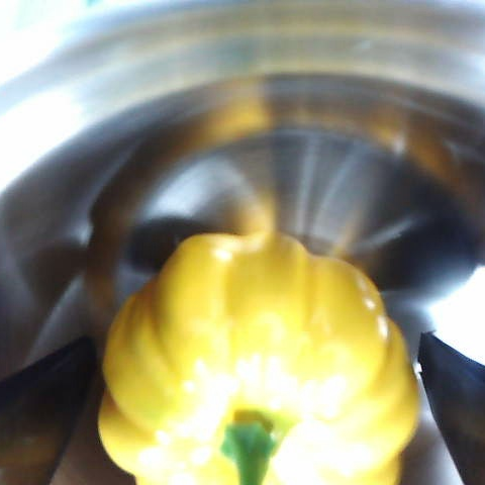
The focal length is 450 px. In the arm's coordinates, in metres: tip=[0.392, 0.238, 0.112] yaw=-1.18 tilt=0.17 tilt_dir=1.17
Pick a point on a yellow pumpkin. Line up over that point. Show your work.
Yellow pumpkin: at (259, 334)
Going straight down, the gripper lands at: (260, 350)
Offset right in the image ≈ 0.003 m
Offset up in the image ≈ 0.020 m
Image right, in the arm's axes = (cos(yaw), sin(yaw)) = (cos(-1.18), sin(-1.18)) = (0.381, -0.925)
Image up, in the arm's axes = (-sin(yaw), cos(yaw)) = (0.925, 0.381)
Move = offset right × image right + offset up × image up = 0.003 × (0.381, -0.925) + 0.020 × (0.925, 0.381) = (0.020, 0.005) m
Goal = tip + move = (0.392, 0.238) + (0.020, 0.005) = (0.412, 0.243) m
Distance to move = √(0.020² + 0.005²) = 0.021 m
Already lined up (within 0.02 m)? 0.021 ≥ 0.02, so no
